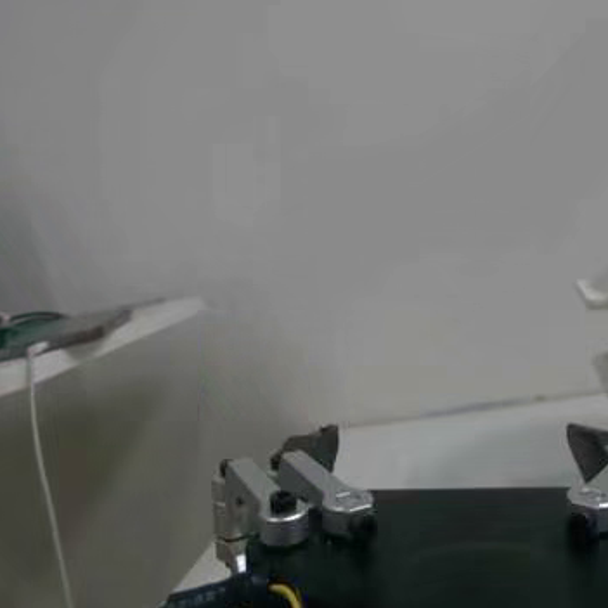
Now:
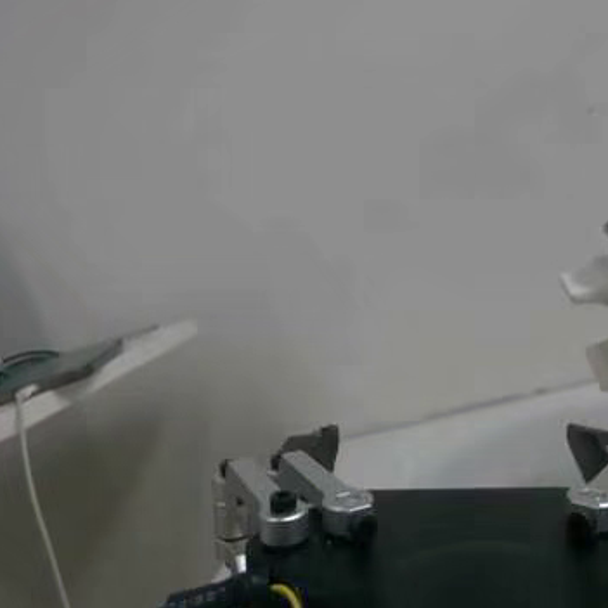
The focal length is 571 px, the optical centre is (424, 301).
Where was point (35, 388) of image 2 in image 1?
[46, 345]
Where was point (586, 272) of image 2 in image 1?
[603, 280]
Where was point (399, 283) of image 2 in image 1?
[409, 278]
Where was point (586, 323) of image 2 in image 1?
[593, 333]
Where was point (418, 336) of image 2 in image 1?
[423, 333]
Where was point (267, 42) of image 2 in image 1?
[301, 28]
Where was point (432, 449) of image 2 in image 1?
[428, 445]
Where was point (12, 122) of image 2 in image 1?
[41, 84]
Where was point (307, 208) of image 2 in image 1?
[325, 196]
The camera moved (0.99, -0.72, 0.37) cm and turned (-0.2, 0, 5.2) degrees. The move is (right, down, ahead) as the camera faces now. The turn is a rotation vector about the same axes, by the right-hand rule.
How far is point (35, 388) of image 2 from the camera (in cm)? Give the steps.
Same point in image 1: (46, 345)
Lens distortion: small
Corrected for the turn = (46, 345) rotated by (0.2, 0, -5.2) degrees = (52, 377)
Parallax in x = 52 - 35 = 17 px
Pixels from centre = 52 - 424 = -372 px
Depth = (focal length * move right - pixels from centre * move ahead) / parallax = (571 * 0.99 - (-372) * 0.37) / 17 = (565.29 - (-137.64)) / 17 = 702.93 / 17 = 41.3 cm
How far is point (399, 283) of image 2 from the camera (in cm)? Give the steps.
Same point in image 1: (409, 278)
Lens distortion: small
Corrected for the turn = (409, 278) rotated by (0.2, 0, -5.2) degrees = (407, 277)
Parallax in x = 407 - 399 = 8 px, too small to triangulate
Depth ~ 72.0 cm
